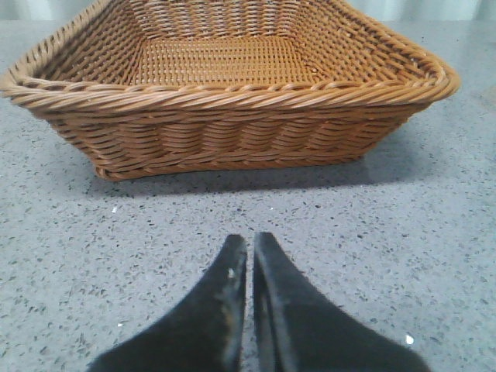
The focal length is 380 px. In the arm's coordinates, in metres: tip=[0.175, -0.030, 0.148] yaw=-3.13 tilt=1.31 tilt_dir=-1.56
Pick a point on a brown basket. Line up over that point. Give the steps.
Brown basket: pixel (225, 139)
Where the gripper would land: (239, 356)
Gap right in the picture ≈ -0.012 m
Gap up in the picture ≈ 0.109 m
Picture right, in the arm's axes = (cos(yaw), sin(yaw)) = (cos(-3.13), sin(-3.13)) = (-1.000, -0.012)
Picture up, in the arm's axes = (-sin(yaw), cos(yaw)) = (0.012, -1.000)
Move = gap right × picture right + gap up × picture up = -0.012 × (-1.000, -0.012) + 0.109 × (0.012, -1.000) = (0.013, -0.109) m
Target = tip + move = (0.175, -0.030) + (0.013, -0.109) = (0.188, -0.139) m
Length of the move = √(0.013² + (-0.109)²) = 0.110 m
Lined up to begin with (within 0.02 m)? 0.110 ≥ 0.02, so no
